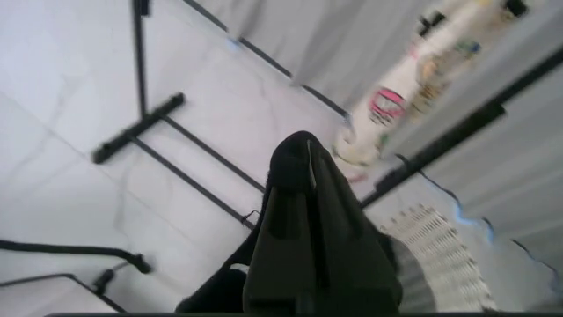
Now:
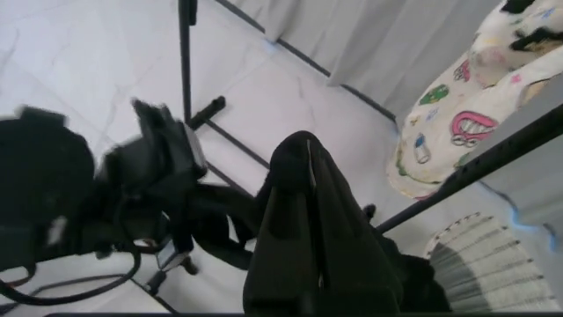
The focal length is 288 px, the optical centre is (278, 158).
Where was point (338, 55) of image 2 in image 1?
[299, 56]
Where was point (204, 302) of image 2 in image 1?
[158, 301]
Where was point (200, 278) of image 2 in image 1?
[153, 277]
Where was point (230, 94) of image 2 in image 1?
[190, 91]
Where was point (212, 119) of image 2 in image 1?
[170, 115]
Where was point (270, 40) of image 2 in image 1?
[233, 39]
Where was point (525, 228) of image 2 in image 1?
[466, 221]
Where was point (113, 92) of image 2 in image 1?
[62, 84]
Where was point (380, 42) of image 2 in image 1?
[339, 46]
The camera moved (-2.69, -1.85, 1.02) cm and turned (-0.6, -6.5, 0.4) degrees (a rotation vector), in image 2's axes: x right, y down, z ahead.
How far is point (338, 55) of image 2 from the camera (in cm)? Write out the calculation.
Same point in image 1: (299, 56)
Lens distortion: small
Without the rotation = (299, 56) rotated by (0.6, 6.5, -0.4) degrees = (332, 51)
Disparity in x = 332 - 338 = -6 px, too small to triangulate
Estimated depth ≈ 131.3 cm
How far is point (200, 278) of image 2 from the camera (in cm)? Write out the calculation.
Same point in image 1: (153, 277)
Lens distortion: small
Without the rotation = (153, 277) rotated by (0.6, 6.5, -0.4) degrees = (191, 269)
Disparity in x = 191 - 200 = -9 px, too small to triangulate
Estimated depth ≈ 82.4 cm
